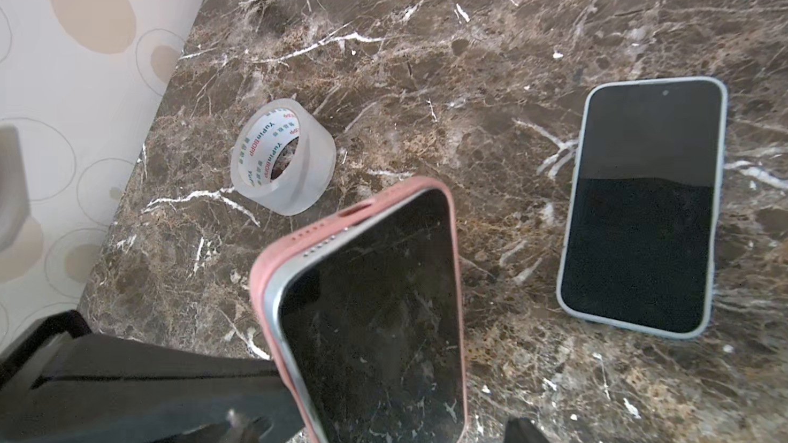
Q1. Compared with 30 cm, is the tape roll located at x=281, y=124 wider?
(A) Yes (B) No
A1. B

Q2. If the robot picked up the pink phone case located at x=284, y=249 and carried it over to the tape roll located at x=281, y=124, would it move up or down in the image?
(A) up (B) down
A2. A

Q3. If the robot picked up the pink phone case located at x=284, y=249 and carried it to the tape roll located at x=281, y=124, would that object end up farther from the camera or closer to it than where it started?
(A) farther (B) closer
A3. A

